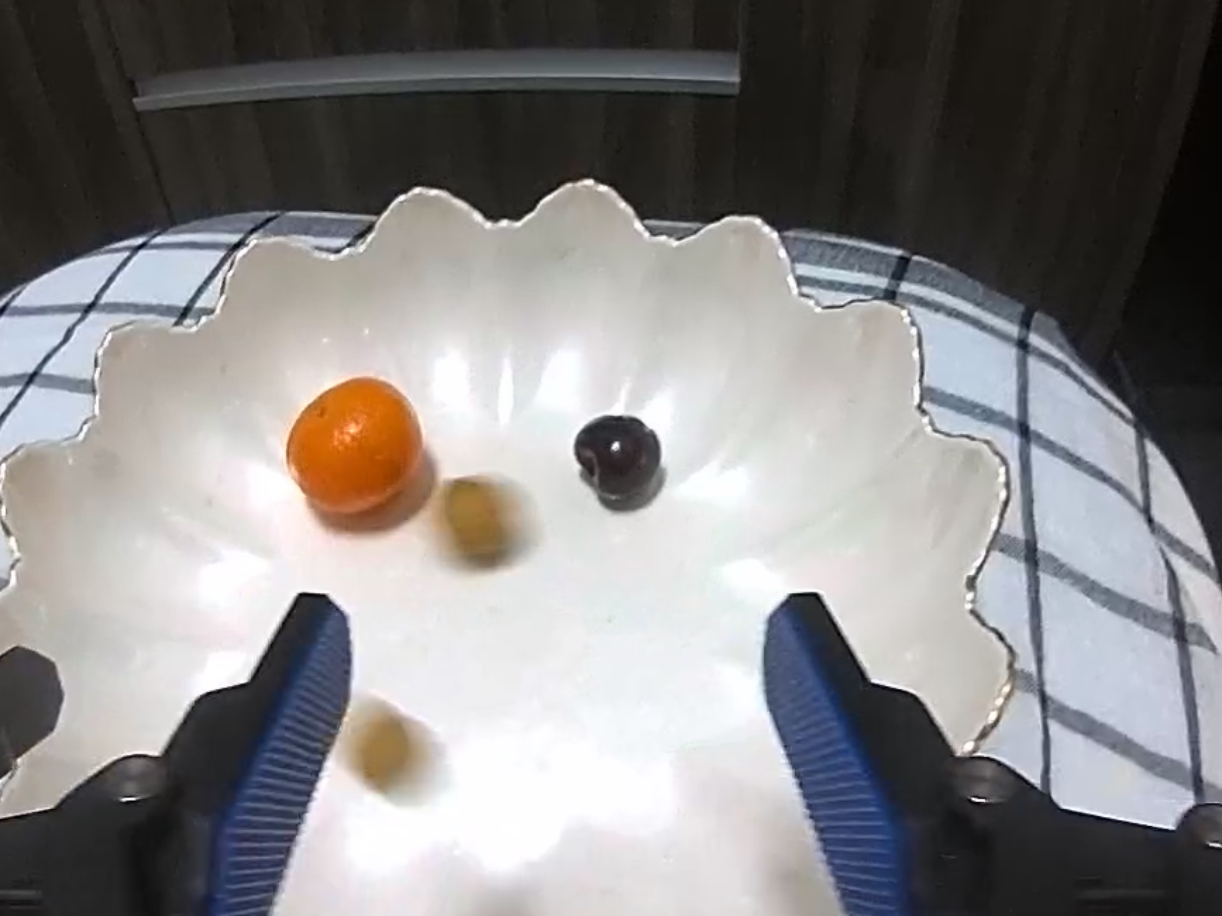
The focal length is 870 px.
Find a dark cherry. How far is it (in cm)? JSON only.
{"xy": [618, 457], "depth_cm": 27.2}
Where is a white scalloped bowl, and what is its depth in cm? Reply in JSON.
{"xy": [602, 857], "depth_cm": 19.7}
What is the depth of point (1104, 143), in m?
0.64
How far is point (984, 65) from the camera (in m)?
0.62
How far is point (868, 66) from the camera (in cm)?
64.6
